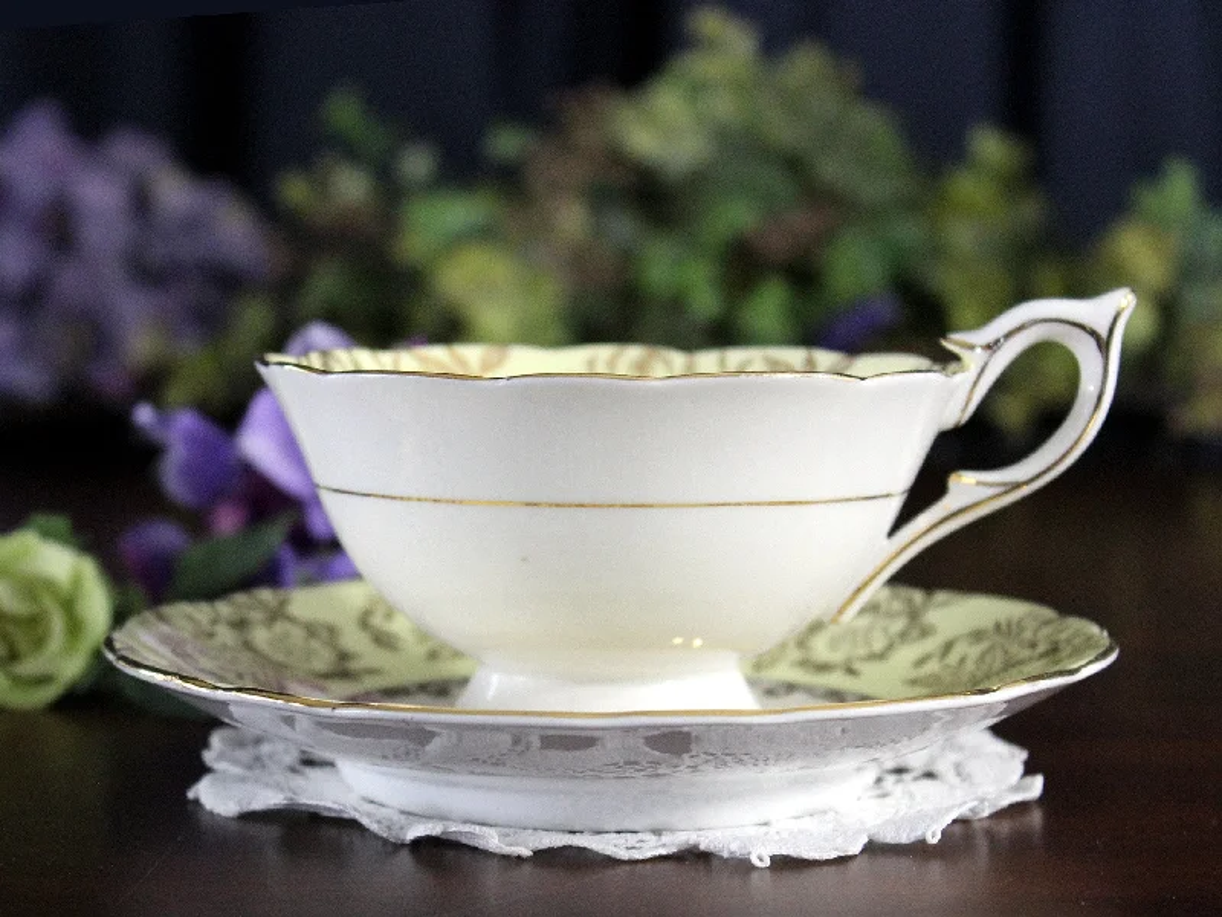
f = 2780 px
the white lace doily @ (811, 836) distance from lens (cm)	36.7
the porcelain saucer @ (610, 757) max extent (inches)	5.4
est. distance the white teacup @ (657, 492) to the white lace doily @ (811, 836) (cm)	5.2
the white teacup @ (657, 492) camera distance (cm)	38.4
